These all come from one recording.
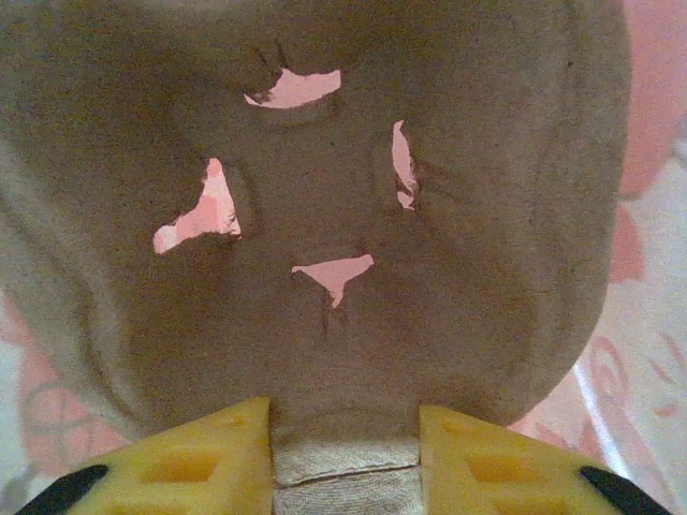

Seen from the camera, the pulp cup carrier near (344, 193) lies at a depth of 12.9 centimetres.
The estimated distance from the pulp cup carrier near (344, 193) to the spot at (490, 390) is 7.0 centimetres.
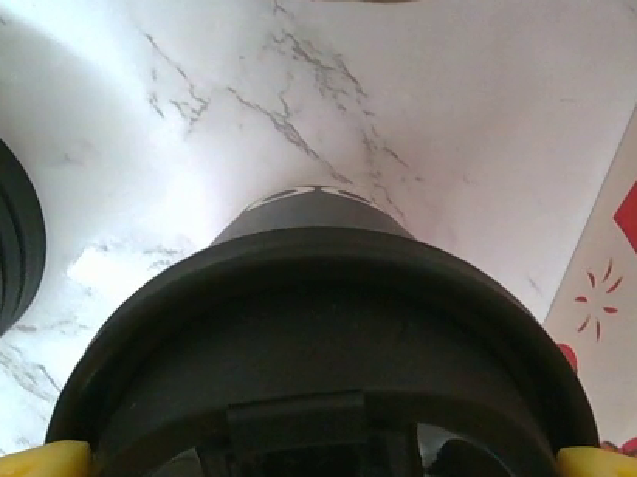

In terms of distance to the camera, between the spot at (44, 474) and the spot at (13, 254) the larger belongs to the spot at (13, 254).
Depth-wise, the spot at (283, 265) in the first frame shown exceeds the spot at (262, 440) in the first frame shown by 5.3 centimetres.
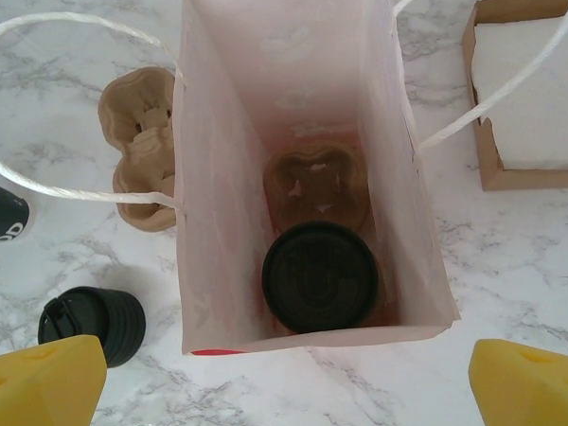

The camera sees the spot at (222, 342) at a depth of 19.9 centimetres.
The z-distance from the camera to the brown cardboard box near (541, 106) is 39.6 centimetres.
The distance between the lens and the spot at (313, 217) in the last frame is 42.9 centimetres.
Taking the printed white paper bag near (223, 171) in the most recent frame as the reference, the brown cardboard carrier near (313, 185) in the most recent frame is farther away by 16.9 centimetres.
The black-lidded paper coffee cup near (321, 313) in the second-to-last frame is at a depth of 8.3 centimetres.
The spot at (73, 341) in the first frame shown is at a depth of 8.5 centimetres.
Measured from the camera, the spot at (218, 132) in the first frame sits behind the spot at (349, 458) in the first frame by 4.1 centimetres.
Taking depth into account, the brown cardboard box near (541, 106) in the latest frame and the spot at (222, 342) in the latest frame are 41.0 centimetres apart.
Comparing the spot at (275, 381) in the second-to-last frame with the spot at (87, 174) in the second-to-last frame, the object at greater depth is the spot at (87, 174) in the second-to-last frame.
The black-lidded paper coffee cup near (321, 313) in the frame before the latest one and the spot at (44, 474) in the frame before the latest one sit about 4.2 centimetres from each other.
